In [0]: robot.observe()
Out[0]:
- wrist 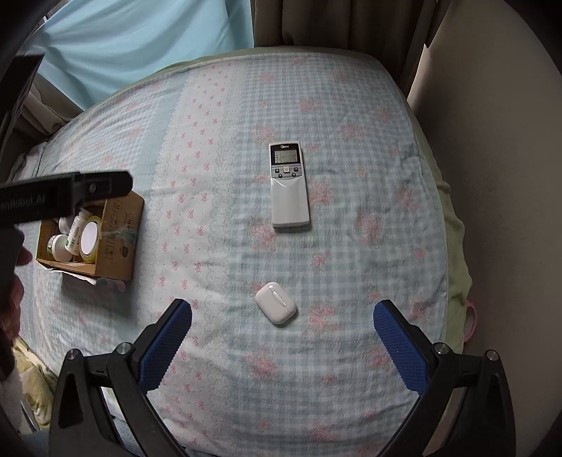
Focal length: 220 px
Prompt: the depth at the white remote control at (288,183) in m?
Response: 0.330 metres.

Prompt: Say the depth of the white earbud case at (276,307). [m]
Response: 0.290 metres.

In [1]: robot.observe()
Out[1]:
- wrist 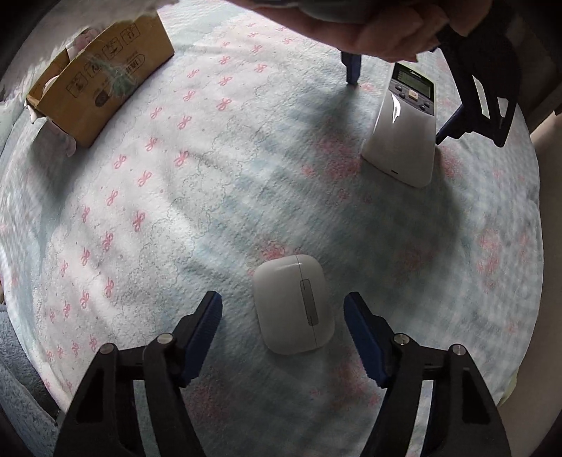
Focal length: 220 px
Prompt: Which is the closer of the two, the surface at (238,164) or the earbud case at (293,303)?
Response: The earbud case at (293,303).

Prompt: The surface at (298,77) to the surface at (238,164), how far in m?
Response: 0.108 metres.

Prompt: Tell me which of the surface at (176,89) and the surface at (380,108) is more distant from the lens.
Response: The surface at (176,89).

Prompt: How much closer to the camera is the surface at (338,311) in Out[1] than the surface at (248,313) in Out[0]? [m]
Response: 0.177 metres.

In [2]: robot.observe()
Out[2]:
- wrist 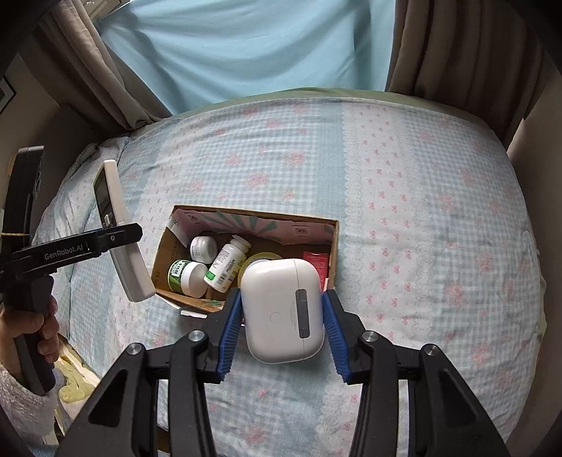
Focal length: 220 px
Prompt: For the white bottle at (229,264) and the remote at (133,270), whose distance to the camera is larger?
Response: The white bottle.

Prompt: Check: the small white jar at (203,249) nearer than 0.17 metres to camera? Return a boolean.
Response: False

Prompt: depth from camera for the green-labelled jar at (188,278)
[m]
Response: 0.356 metres.

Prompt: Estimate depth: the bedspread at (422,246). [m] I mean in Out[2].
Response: 0.347 metres.

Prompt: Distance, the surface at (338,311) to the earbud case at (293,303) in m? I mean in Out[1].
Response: 0.032 metres.

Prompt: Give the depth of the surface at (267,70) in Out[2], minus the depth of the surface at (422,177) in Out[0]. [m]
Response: 0.376 metres.

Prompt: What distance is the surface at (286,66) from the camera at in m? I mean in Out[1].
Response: 0.159 metres.

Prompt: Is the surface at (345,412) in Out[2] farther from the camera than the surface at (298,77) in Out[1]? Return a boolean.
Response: True

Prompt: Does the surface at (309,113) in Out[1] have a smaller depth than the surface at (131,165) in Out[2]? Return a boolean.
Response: True

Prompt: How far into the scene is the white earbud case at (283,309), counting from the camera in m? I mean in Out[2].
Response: 0.101 metres.

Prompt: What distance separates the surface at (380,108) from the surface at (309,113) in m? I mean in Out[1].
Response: 0.060 metres.

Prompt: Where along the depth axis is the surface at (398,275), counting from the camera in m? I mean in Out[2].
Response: 0.345 metres.

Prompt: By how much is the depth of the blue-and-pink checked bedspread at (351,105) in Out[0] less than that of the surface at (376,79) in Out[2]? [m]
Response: 0.238 metres.

